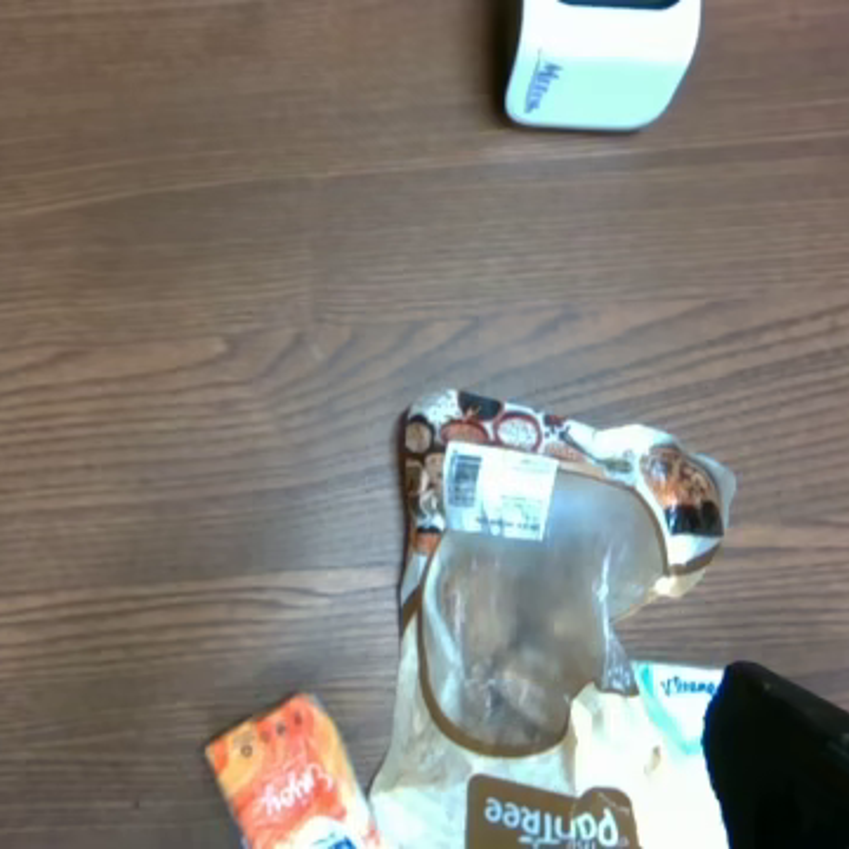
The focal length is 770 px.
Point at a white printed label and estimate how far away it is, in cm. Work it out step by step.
Position in the image: (498, 482)
Opposite edges: (444, 484), (551, 500)
Apparent size = sqrt((551 - 444)**2 + (500 - 484)**2) = 108 px
Real size ~ 4.7 cm
Distance = focal length * real size / apparent size = 770 * 4.7 / 108 = 33.5 cm
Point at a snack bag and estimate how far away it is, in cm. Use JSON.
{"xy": [277, 758], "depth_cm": 32.4}
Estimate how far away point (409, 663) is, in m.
0.356
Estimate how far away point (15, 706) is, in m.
0.352
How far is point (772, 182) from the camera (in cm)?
42.9
